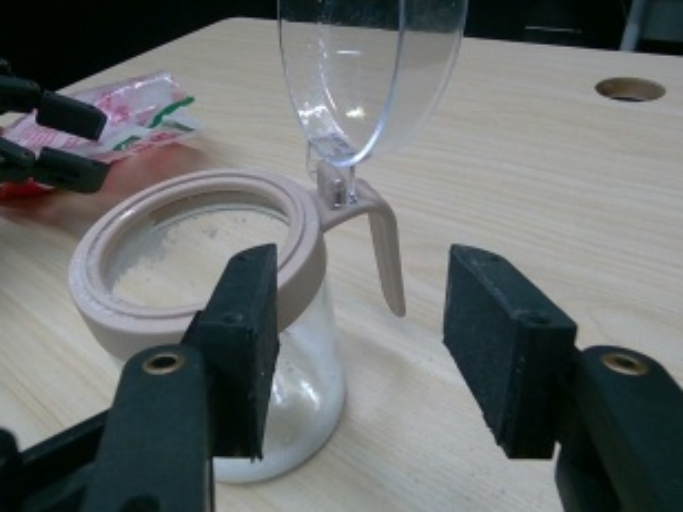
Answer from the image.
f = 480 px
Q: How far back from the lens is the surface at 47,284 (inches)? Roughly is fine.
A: around 11 inches
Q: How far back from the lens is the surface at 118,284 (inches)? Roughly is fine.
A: around 6 inches
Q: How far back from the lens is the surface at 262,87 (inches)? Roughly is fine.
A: around 19 inches
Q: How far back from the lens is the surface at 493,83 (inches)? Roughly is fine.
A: around 17 inches
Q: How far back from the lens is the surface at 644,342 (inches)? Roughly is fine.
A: around 8 inches
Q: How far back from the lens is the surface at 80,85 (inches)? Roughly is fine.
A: around 22 inches
